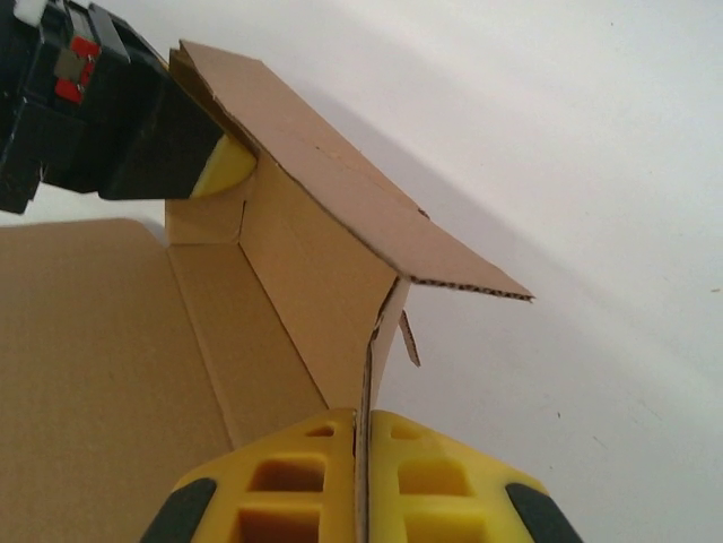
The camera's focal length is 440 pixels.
Between the surface at (160, 163) and the surface at (207, 475), how far is it in m? Roughly is fine. Just the number.
0.14
Range to the surface at (160, 163) in m? Roughly is fine. Just the number.
0.17
Could you figure out which of the surface at (592, 458) and the surface at (633, 308) is farther away?
surface at (633, 308)
Range to the surface at (414, 294) in m? Roughly is fine. Just the number.
0.25
Please tell me the depth of the surface at (637, 518) as seen from the camera. In m, please. Roughly is fine. Just the number.
0.21
